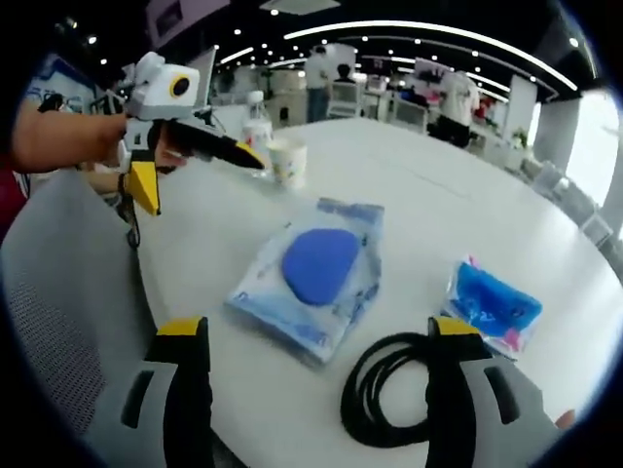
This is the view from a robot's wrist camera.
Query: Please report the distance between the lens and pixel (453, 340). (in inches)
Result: approximately 2.5in
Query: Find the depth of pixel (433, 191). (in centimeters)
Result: approximately 39.1cm
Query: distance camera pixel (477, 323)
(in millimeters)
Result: approximately 154mm
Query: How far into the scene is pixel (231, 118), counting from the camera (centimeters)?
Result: approximately 172.8cm
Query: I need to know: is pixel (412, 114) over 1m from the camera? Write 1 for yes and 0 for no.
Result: 1
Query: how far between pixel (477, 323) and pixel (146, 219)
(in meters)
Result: approximately 0.530m
